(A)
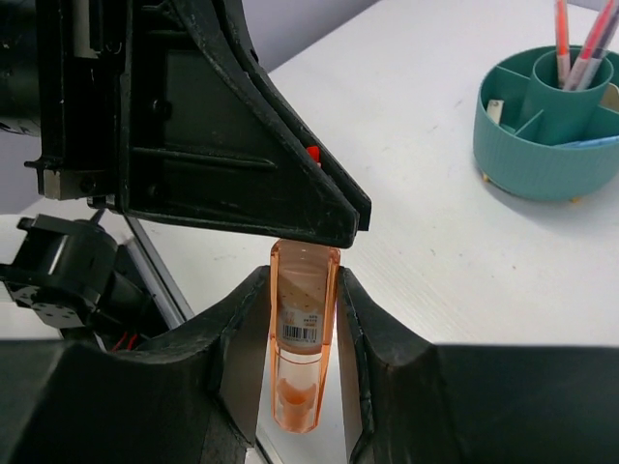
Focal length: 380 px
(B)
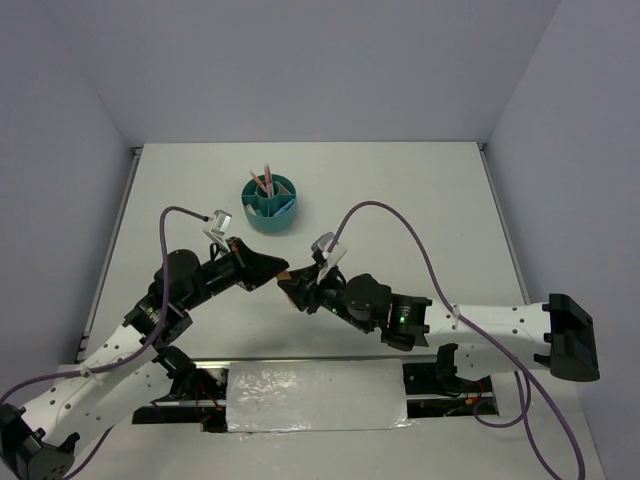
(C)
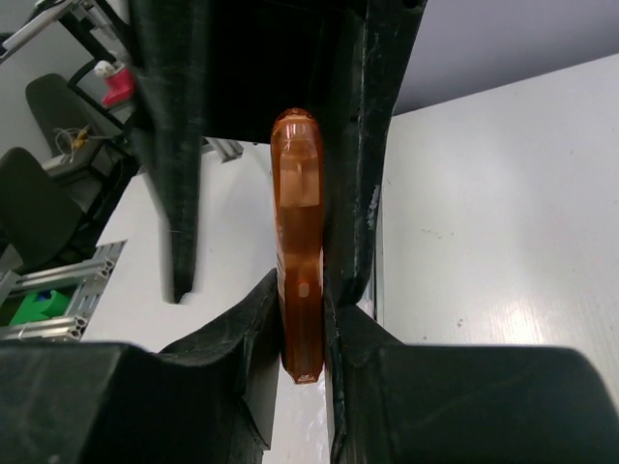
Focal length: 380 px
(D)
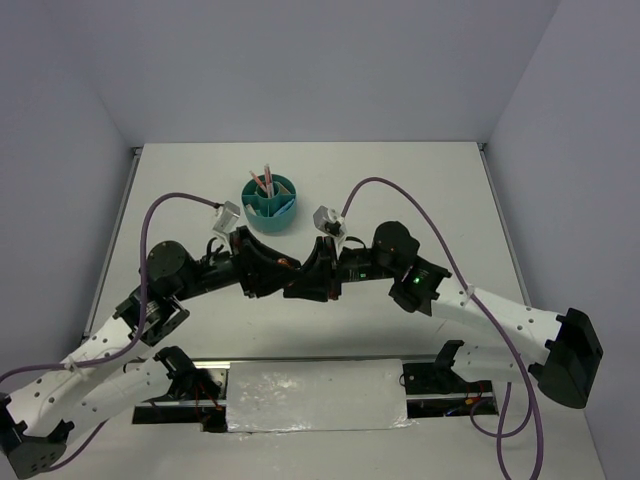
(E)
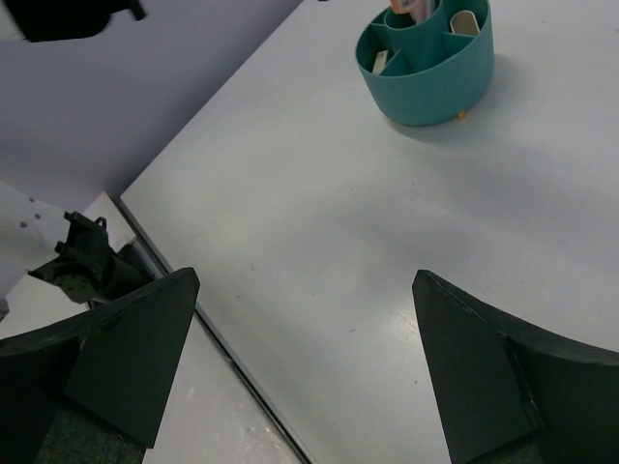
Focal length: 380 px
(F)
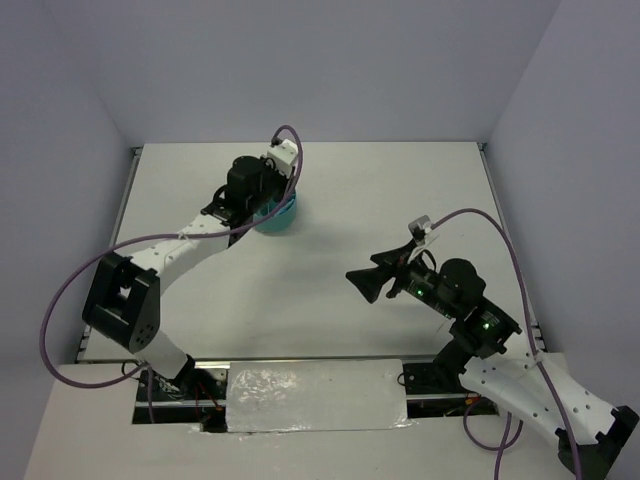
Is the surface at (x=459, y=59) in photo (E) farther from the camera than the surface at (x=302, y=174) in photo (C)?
yes
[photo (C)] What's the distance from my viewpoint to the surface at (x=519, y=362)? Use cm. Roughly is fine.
3 centimetres
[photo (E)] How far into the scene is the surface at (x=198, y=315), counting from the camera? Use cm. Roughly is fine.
49 centimetres
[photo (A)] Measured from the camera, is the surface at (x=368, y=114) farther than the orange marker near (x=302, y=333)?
yes
